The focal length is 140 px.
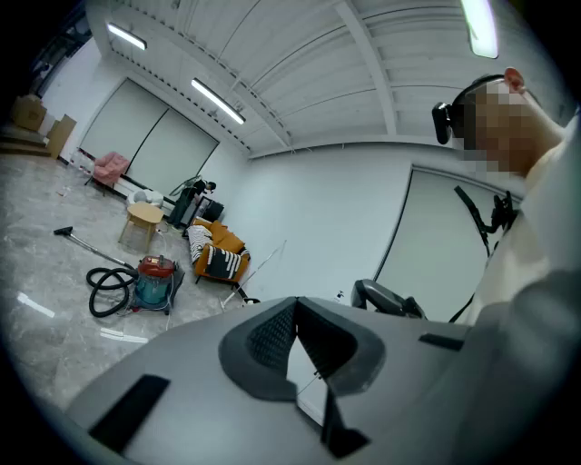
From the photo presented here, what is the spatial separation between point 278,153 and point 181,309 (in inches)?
134.65

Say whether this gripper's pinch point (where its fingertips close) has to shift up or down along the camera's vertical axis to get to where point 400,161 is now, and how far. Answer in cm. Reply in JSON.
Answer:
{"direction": "up", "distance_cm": 87.5}

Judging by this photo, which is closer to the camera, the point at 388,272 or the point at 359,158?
the point at 388,272

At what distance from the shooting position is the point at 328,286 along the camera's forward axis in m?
1.288

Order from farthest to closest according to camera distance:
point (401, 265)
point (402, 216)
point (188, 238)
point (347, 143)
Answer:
point (188, 238) > point (347, 143) > point (402, 216) > point (401, 265)

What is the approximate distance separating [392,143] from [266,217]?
217.1 cm

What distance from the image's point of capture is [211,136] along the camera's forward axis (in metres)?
3.135

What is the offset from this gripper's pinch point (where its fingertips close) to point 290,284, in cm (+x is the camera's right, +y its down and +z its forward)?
(-4.2, 57.3, 143.1)

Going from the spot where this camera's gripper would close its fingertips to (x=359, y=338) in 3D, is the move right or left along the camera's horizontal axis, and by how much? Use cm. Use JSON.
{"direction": "right", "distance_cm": 2.6}

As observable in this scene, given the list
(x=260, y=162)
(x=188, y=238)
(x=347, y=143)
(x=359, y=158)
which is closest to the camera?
(x=359, y=158)

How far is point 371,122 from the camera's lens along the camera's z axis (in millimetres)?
1356

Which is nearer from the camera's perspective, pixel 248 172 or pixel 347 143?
pixel 347 143

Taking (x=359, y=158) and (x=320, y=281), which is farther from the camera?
(x=359, y=158)

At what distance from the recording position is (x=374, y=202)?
4.338ft

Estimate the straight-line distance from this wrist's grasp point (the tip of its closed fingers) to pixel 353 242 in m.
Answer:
1.342

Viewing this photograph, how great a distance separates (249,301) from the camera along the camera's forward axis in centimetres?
154.7

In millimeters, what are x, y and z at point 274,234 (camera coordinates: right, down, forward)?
(-270, 54, 2002)

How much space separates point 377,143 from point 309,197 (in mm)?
1237

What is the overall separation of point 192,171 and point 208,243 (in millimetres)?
2882

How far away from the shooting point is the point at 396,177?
1252mm

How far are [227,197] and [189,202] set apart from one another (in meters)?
1.159

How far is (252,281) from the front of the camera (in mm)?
1898

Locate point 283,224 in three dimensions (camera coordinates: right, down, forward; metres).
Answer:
(-0.134, -0.091, 1.968)

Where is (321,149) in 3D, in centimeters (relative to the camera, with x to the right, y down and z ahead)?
(49.8, -141.5, 215.1)

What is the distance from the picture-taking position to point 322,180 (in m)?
1.867

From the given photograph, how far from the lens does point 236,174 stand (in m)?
3.798

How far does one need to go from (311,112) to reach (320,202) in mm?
1433
